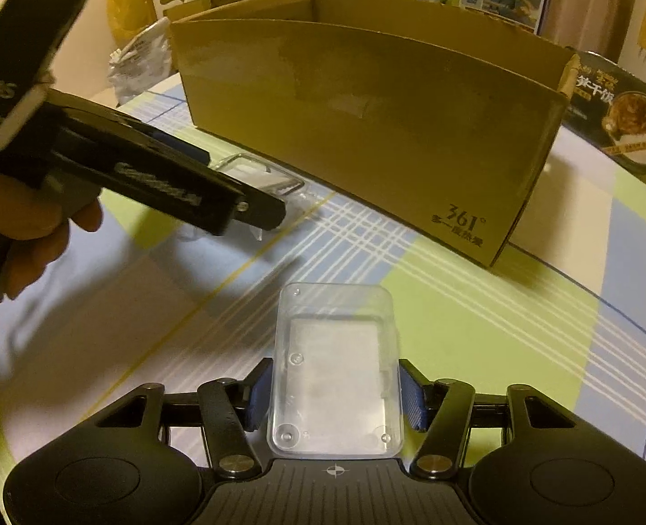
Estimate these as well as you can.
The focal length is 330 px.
* **pixel (432, 368) depth value:** 172mm
* **pixel (322, 216) or pixel (161, 416) farther away:** pixel (322, 216)
* **pixel (218, 429) distance from viewpoint:** 68mm
* **dist pixel (218, 429) to pixel (346, 152):** 205mm
* **est. distance pixel (432, 368) to pixel (322, 216):** 133mm
